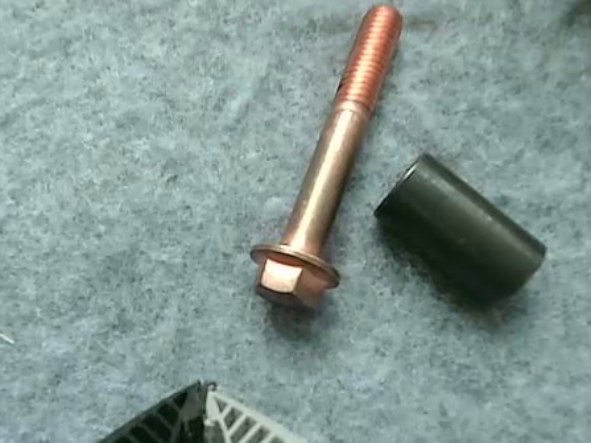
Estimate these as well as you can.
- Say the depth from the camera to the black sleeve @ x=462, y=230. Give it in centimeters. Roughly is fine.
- 13 cm
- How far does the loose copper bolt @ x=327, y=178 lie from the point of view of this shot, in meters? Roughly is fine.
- 0.13 m
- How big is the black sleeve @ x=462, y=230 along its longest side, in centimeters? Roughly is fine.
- 3 cm
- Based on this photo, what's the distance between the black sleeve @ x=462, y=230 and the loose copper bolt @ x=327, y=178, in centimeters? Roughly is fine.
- 3 cm
